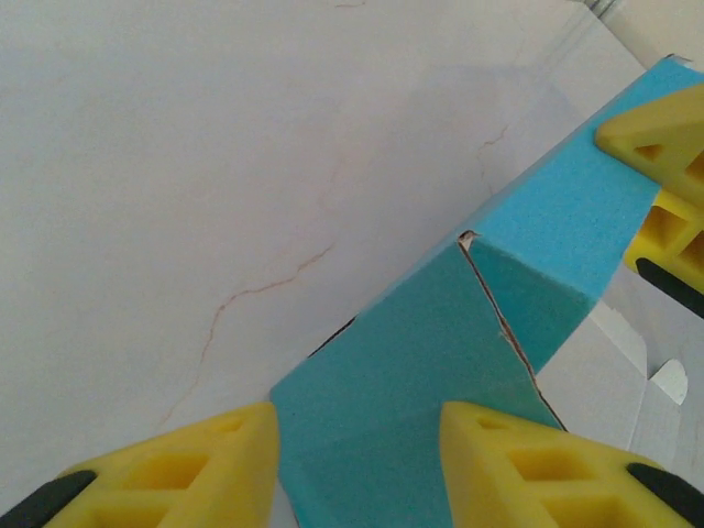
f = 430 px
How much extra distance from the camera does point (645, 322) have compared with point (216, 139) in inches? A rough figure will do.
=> Point (645, 322) sits deeper in the scene than point (216, 139), by 3 inches.
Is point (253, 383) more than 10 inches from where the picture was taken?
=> No
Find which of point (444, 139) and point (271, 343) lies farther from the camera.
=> Checking point (444, 139) against point (271, 343), the farther from the camera turns out to be point (444, 139).
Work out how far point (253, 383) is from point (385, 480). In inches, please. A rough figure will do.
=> Measured point to point, point (253, 383) and point (385, 480) are 3 inches apart.
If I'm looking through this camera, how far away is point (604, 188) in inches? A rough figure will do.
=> From the viewpoint of this photo, point (604, 188) is 4 inches away.
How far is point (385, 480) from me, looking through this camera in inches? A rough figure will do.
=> In camera coordinates, point (385, 480) has a depth of 5 inches.
